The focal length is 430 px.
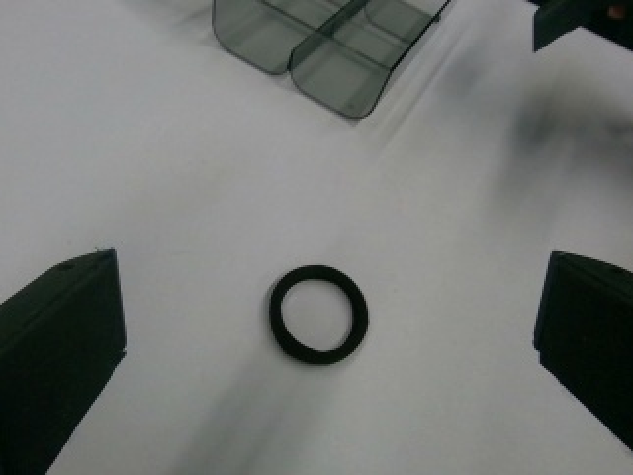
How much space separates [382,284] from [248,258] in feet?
0.231

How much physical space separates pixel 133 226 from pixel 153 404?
8.4cm

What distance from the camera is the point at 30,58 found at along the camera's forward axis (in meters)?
0.241

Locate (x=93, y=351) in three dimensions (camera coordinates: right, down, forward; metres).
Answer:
(-0.041, 0.021, 0.076)

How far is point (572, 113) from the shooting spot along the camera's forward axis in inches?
14.06

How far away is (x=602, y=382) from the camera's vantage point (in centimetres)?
7.7

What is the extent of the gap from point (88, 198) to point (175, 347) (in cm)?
8.7

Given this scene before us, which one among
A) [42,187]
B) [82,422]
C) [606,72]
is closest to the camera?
[82,422]

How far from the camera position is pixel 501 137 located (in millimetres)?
316

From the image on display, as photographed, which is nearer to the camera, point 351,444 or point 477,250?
point 351,444

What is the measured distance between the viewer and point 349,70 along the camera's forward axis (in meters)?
0.308

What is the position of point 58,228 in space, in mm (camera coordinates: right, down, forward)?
(-120, -4, 193)

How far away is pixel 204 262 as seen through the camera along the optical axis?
0.204m

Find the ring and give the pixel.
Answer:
[319, 315]

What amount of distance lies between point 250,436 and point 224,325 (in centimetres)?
4.7

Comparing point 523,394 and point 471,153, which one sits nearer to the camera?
point 523,394

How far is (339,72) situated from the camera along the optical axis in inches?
11.98

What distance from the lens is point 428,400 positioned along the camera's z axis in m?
0.198
